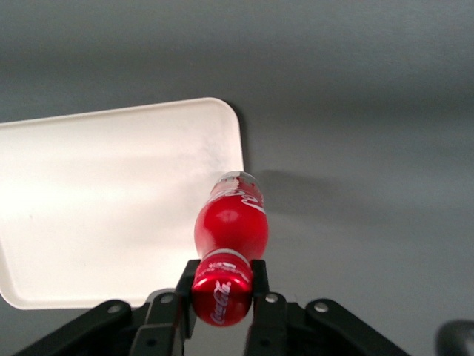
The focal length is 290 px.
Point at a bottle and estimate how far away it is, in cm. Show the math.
Location: (231, 228)
Edge pixels: (196, 247), (264, 250)
Size in pixels = √((264 − 196)² + (250 − 247)²) = 68 px
Physical size ≈ 4.0 cm
Depth = focal length × physical size / size in pixels = 290 × 4.0 / 68 = 17.1 cm
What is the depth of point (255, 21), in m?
0.312
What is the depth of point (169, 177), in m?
0.358
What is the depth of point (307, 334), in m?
0.097
